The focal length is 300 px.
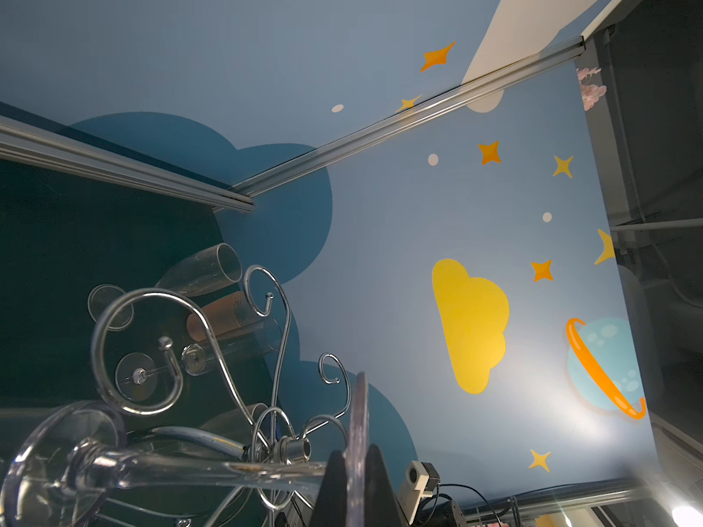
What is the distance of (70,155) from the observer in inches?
14.74

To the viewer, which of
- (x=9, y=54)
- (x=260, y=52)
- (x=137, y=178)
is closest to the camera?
(x=9, y=54)

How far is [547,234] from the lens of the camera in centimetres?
74.8

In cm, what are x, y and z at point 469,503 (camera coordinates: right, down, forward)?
(35.3, 66.8, 81.7)

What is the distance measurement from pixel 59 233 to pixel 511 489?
1151 millimetres

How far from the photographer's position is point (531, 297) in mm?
761

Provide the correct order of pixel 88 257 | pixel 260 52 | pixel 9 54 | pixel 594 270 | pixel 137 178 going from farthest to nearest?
1. pixel 594 270
2. pixel 137 178
3. pixel 88 257
4. pixel 260 52
5. pixel 9 54

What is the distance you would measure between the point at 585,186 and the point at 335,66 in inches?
25.46

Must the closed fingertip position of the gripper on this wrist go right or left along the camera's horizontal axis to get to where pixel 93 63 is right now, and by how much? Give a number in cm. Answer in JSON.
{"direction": "left", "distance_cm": 27.4}

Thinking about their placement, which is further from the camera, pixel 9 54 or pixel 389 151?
pixel 389 151

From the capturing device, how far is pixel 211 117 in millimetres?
503

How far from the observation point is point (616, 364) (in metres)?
0.743

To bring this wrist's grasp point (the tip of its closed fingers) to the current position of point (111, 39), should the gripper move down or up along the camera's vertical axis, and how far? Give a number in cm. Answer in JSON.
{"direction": "up", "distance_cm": 26.9}

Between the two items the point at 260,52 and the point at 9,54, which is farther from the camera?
the point at 260,52

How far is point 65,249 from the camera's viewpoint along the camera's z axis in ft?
1.346

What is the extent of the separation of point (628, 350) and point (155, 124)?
1.122 m

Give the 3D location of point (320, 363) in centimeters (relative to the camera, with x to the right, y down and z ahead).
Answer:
(-9.1, 27.9, 84.2)

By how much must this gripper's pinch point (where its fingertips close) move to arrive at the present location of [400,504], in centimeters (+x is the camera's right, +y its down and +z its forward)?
(8.5, 32.0, 37.5)

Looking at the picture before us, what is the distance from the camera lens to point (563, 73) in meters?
0.723

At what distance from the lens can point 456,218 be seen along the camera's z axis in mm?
776

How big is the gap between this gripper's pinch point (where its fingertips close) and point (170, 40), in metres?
0.429

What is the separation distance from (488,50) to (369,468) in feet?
2.396

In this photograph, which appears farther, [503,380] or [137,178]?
[503,380]

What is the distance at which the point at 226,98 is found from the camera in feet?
1.544

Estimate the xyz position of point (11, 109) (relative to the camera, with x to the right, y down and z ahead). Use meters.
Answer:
(-0.385, -0.163, 0.353)

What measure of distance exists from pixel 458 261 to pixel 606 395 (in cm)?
51.1

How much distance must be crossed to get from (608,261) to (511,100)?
43.7 centimetres
